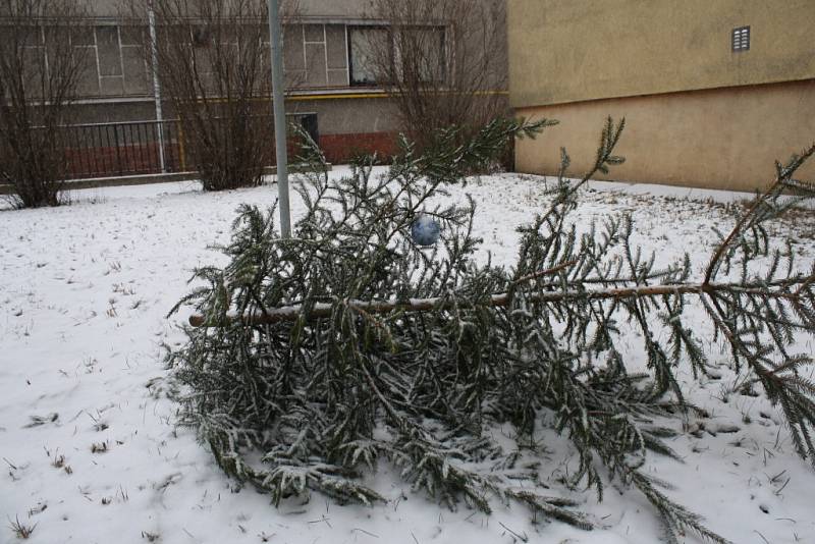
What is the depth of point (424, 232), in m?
2.92
